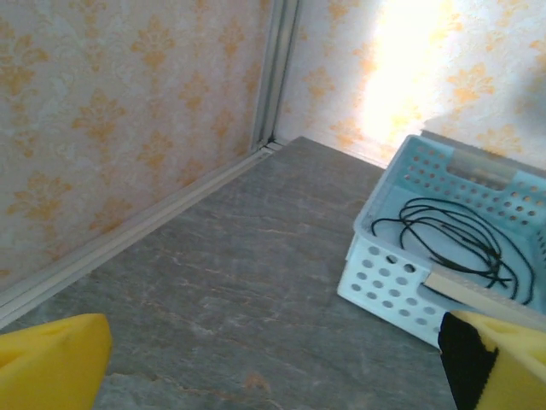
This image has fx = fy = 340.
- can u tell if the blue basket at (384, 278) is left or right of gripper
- I'd say right.
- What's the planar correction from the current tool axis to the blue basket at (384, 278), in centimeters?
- Shift 9.0 cm to the right and 9.9 cm down.
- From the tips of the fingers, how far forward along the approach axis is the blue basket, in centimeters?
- 15.2 cm along the approach axis.
